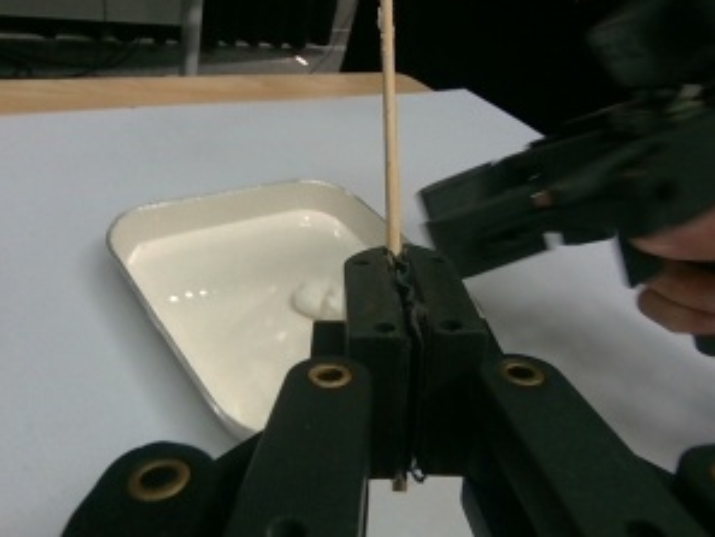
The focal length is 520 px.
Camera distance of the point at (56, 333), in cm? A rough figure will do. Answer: The depth is 21 cm.
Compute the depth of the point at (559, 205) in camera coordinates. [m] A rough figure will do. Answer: Somewhere near 0.18 m.
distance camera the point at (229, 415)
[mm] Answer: Roughly 186 mm from the viewpoint.
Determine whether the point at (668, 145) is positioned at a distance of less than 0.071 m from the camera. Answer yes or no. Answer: No.
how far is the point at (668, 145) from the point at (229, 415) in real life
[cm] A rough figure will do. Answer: I'd say 17 cm.
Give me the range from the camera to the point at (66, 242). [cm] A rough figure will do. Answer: The camera is 26 cm from the point at (66, 242).
